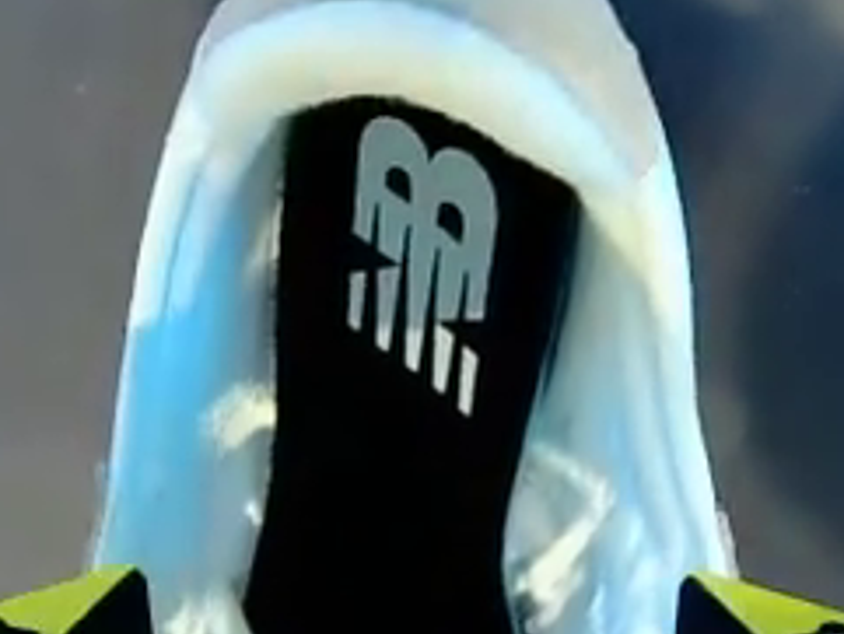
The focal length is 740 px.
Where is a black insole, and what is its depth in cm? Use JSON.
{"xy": [393, 492], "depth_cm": 15.2}
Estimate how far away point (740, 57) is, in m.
0.170
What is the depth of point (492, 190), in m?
0.139
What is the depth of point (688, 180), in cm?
18.0
